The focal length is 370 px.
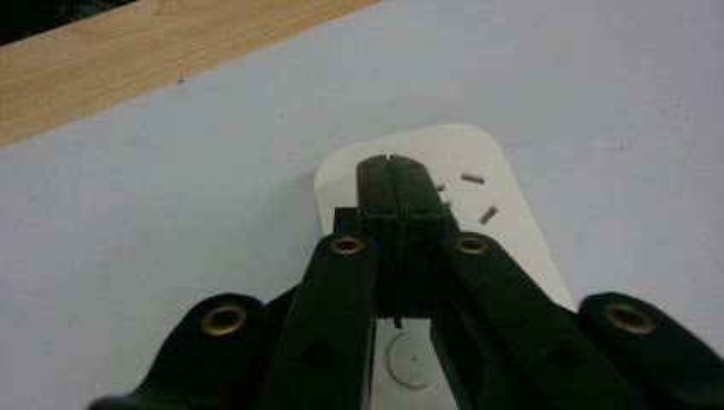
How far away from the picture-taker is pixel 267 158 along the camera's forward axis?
0.168m

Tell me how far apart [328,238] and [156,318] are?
10.0 centimetres

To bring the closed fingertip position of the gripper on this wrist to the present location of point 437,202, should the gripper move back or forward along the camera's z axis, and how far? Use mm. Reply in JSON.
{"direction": "back", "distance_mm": 20}

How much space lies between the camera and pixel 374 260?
7.2 centimetres

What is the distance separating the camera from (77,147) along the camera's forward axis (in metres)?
0.172

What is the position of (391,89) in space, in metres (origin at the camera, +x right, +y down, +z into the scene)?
(0.015, -0.058, 0.185)

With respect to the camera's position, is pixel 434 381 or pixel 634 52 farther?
pixel 634 52

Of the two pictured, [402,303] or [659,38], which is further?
[659,38]

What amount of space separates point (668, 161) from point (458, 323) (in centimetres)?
16.0

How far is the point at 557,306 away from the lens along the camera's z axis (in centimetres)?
6.0

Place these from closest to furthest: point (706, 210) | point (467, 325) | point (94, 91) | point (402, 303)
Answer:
point (467, 325), point (402, 303), point (706, 210), point (94, 91)

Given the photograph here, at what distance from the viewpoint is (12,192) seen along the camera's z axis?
0.164 metres

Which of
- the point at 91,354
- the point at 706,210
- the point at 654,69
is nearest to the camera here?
the point at 91,354

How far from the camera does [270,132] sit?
174mm

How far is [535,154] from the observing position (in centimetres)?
16.8

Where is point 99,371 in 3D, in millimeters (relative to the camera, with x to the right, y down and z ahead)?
(-95, 60, 132)

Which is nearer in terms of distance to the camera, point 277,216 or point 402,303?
point 402,303

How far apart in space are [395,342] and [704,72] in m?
0.210

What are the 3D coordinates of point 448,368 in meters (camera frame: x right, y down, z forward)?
(0.017, 0.033, 0.075)

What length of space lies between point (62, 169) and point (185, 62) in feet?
0.297

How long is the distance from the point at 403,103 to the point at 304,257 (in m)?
0.089

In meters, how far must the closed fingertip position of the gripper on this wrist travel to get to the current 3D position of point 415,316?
0.037

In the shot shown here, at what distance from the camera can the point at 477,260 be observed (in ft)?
0.239

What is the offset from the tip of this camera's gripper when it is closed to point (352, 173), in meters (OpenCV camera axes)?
(-0.008, -0.007, 0.023)

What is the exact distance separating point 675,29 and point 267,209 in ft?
0.765

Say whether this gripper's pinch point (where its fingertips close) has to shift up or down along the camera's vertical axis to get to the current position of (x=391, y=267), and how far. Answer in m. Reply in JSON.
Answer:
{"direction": "down", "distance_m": 0.019}

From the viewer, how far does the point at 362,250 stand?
0.075 meters
